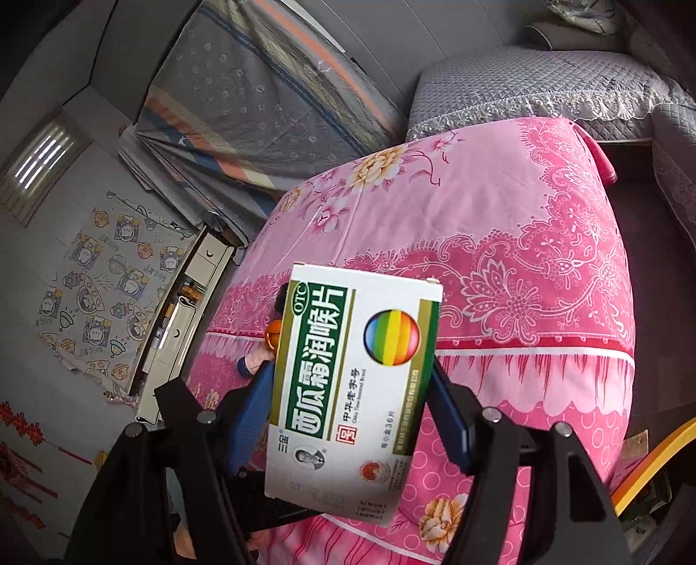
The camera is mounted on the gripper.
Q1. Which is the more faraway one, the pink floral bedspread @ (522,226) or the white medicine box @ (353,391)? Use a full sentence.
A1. Comparing how far the pink floral bedspread @ (522,226) and the white medicine box @ (353,391) are from the camera, the farther is the pink floral bedspread.

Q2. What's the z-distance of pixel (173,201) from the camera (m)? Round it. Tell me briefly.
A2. The camera sees pixel (173,201) at a depth of 2.04 m.

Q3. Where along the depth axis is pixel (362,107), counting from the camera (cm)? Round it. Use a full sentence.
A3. Seen from the camera, pixel (362,107) lies at a depth of 111 cm.

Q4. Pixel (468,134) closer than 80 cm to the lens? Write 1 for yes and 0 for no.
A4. 1

